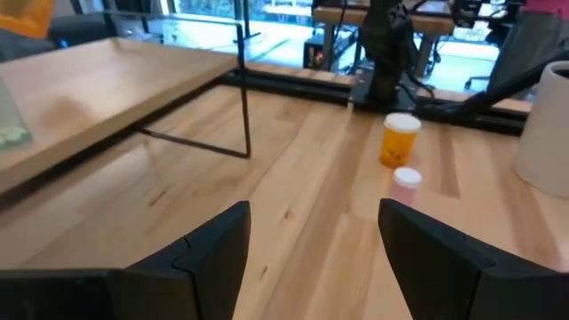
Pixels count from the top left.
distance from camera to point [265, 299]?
Looks like 25 cm.
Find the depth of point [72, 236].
It's about 30 cm away.
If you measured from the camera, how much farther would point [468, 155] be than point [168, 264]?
About 38 cm.
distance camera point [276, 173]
Approximately 39 cm.
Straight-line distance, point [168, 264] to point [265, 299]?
Approximately 21 cm.
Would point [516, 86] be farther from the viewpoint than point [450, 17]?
No.
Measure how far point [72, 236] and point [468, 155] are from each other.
Approximately 53 cm.
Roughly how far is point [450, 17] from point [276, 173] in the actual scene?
Close to 175 cm.
